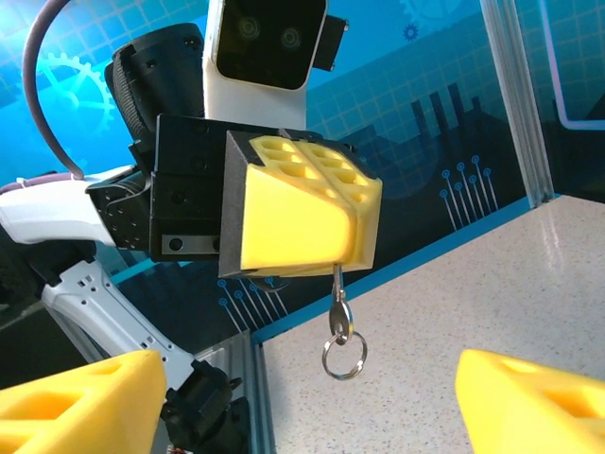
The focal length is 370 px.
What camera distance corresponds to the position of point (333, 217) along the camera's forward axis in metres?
0.11

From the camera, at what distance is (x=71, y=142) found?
66.0 centimetres

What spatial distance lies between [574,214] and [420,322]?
1.259ft

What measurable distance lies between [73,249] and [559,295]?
0.66 meters

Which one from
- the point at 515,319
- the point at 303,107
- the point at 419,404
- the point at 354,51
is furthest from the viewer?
the point at 354,51

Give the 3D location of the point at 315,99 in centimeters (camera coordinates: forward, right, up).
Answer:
(72.7, 2.2, 25.8)

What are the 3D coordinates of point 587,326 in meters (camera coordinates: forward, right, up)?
(0.470, 0.364, -0.123)

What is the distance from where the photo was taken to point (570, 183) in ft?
2.54

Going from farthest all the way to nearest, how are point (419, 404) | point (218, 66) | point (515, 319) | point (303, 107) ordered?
point (515, 319) → point (419, 404) → point (303, 107) → point (218, 66)

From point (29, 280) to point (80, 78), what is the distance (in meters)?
0.40

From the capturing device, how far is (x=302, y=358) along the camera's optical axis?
65.4cm

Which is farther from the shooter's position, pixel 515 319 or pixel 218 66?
pixel 515 319

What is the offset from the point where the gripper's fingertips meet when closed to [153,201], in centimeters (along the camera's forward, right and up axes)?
(6.7, -6.7, 4.7)

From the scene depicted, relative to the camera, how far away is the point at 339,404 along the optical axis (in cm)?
52.5

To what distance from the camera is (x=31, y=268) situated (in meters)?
0.41

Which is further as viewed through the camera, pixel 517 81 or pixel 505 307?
pixel 517 81

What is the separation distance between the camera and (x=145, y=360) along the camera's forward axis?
0.09 metres

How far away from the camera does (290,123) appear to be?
0.18 m

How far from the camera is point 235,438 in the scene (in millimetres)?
499

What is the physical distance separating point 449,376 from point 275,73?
1.537 feet

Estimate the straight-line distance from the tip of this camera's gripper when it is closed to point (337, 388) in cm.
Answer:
50.6

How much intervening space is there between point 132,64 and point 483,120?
77.5cm

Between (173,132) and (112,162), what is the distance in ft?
2.00

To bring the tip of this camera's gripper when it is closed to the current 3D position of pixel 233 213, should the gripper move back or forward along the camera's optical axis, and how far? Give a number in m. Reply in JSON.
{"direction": "forward", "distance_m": 0.039}

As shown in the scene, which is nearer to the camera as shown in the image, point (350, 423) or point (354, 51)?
point (350, 423)

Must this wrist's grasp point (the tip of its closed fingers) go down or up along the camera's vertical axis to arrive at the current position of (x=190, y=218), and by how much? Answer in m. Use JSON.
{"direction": "up", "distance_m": 0.040}

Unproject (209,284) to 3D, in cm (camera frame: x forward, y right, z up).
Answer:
(78.1, -19.9, -11.3)
